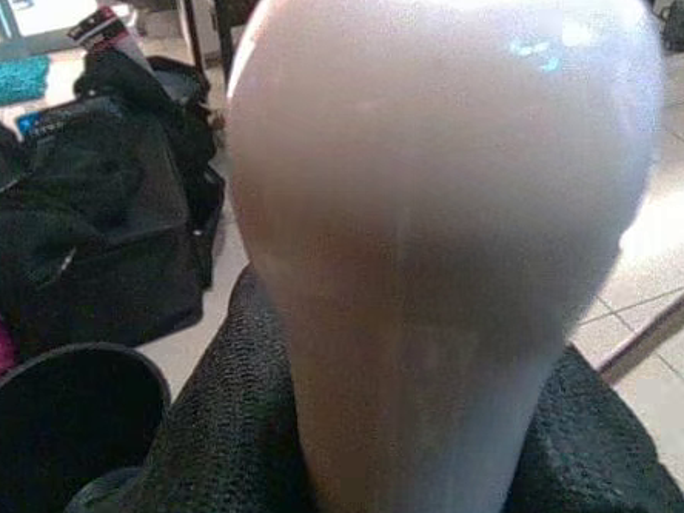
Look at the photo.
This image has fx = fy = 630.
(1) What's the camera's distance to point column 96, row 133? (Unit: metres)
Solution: About 1.101m from the camera.
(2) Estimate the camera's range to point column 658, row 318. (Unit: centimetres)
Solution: 40.3cm from the camera.
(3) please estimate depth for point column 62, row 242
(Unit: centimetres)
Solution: Point column 62, row 242 sits about 86.3cm away.
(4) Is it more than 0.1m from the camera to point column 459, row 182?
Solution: No
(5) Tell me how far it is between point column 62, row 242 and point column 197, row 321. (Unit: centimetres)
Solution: I get 27.4cm.
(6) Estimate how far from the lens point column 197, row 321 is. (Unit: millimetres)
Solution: 1053mm, roughly.
